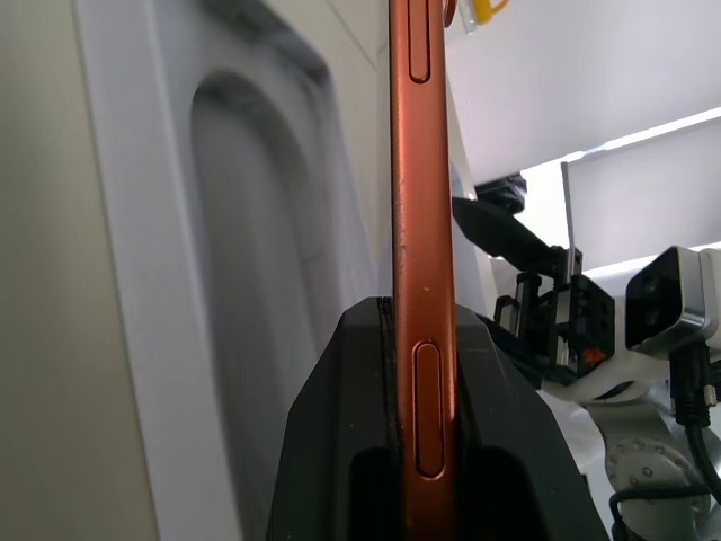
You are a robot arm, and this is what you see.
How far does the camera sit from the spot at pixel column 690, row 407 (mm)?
181 mm
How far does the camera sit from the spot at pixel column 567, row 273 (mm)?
233 mm
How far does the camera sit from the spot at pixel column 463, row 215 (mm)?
233 mm
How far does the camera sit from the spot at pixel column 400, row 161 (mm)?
70 mm
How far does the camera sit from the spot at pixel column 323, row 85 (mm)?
200 mm
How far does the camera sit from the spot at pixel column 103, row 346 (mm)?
82 mm
